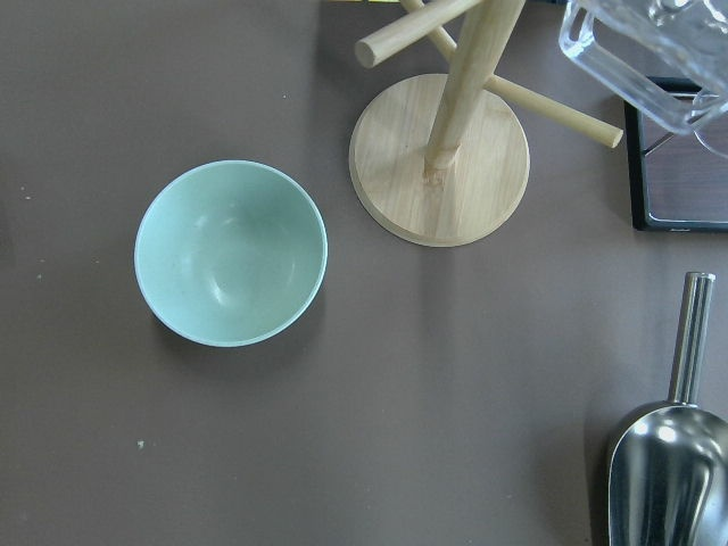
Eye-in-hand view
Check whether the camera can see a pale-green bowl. Yes.
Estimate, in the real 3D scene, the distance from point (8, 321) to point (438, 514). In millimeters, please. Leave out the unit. 365
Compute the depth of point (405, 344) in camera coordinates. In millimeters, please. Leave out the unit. 416
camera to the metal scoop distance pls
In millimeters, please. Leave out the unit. 379
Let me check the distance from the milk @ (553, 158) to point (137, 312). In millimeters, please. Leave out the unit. No milk in this image.
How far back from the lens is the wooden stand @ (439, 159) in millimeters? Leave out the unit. 410
